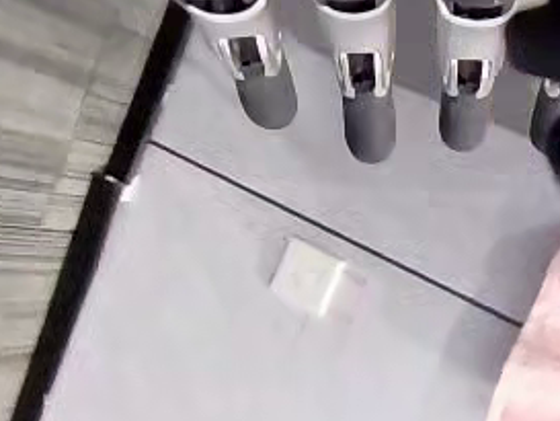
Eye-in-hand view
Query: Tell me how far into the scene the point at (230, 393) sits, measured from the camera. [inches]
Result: Around 35.3 in.
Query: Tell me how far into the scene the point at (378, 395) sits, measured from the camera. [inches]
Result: Around 30.9 in.
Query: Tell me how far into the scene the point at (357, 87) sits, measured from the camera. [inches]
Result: Around 6.9 in.
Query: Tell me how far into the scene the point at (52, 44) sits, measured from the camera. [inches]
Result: Around 37.1 in.
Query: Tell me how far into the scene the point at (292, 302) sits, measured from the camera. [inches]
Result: Around 33.8 in.
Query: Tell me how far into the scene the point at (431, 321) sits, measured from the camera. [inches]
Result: Around 29.6 in.
